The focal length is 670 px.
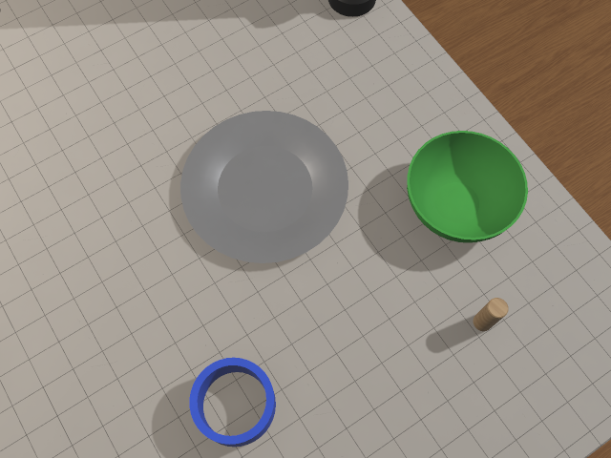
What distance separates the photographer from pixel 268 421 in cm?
73.1

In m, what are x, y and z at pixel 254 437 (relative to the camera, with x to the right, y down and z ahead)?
(-0.056, 0.228, 0.729)

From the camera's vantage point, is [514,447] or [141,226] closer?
[514,447]

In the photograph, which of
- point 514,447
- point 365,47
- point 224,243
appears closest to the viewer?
point 514,447

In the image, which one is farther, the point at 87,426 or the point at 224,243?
the point at 224,243

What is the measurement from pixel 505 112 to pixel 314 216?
3.143 feet

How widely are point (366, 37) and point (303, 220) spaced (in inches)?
11.96

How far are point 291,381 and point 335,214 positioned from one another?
0.215 metres

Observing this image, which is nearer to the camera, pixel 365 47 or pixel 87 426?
pixel 87 426

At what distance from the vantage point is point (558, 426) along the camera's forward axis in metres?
0.773

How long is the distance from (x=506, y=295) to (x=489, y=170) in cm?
16.4

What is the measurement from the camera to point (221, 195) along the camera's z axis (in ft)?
2.865

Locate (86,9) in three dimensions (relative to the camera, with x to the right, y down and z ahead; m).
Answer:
(-0.324, -0.325, 0.986)

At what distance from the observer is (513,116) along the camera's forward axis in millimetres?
1636

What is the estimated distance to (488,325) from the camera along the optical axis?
78.5cm

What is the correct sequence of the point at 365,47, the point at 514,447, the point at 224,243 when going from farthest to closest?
the point at 365,47 → the point at 224,243 → the point at 514,447

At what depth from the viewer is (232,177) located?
2.895ft

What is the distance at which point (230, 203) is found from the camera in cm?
86.9

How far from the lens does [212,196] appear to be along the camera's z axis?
34.25 inches

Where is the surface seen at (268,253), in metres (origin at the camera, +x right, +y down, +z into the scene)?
(-0.046, 0.030, 0.833)

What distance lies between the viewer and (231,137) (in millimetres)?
896

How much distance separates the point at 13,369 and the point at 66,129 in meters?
0.327

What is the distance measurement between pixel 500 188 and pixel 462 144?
0.075 meters
